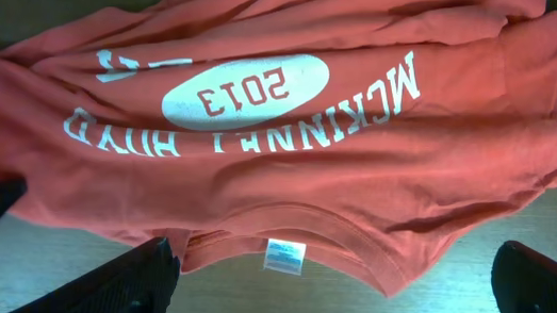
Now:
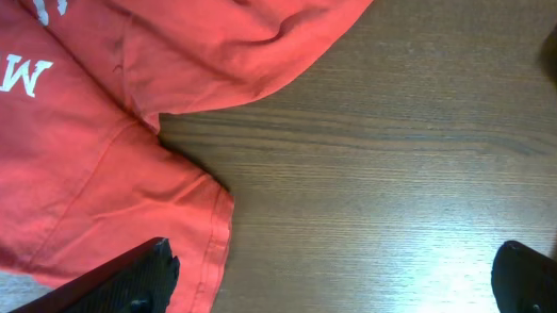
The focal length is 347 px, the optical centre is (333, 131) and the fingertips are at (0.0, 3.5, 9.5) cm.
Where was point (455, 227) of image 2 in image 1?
[469, 259]
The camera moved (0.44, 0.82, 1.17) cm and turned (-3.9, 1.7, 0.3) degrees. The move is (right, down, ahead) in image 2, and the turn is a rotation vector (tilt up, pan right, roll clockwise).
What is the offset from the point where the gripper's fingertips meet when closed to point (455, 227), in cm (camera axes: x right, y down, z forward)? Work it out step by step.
Same point in image 1: (469, 259)
Lens distortion: small
Without the rotation = (469, 259) rotated by (3.9, -1.7, -0.3) degrees = (455, 231)
Disparity in y = 231 − 227 = 4 px, too small to triangulate
Estimated depth ≈ 32.3 cm
Right of the camera = (x − centre x) × depth / focal length = (455 − 333) × 32.3 / 347 = 11.4 cm
Down from the camera = (y − centre y) × depth / focal length = (227 − 131) × 32.3 / 347 = 8.9 cm
From the fingertips = (right, down, depth) − fingertips = (11.4, 8.9, 32.3) − (0.0, 3.5, 9.5) = (11.4, 5.4, 22.8) cm
Between the fingers? no
